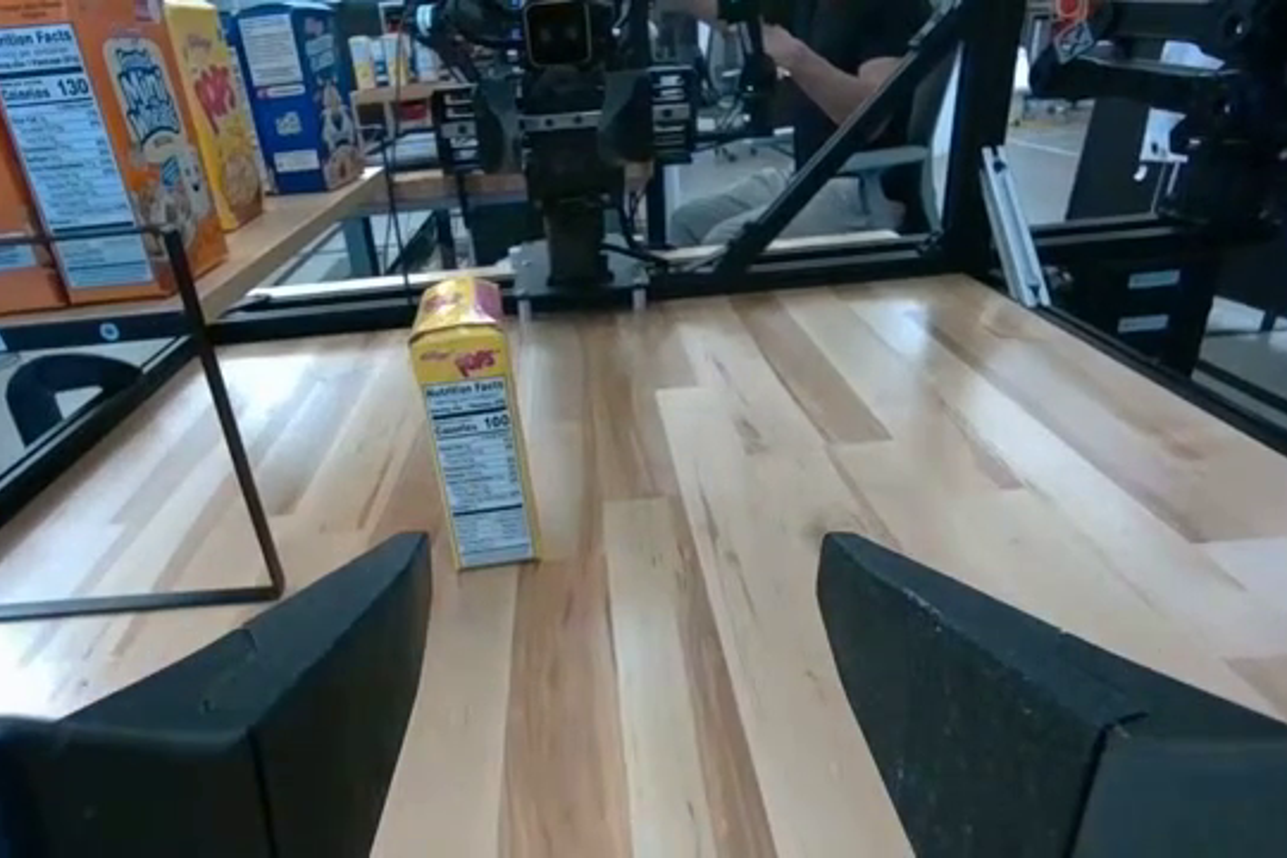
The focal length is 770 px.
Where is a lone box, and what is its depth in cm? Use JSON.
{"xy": [470, 454], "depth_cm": 35.2}
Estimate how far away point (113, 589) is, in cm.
39.9
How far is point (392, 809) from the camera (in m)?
0.266
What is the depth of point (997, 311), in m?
0.636
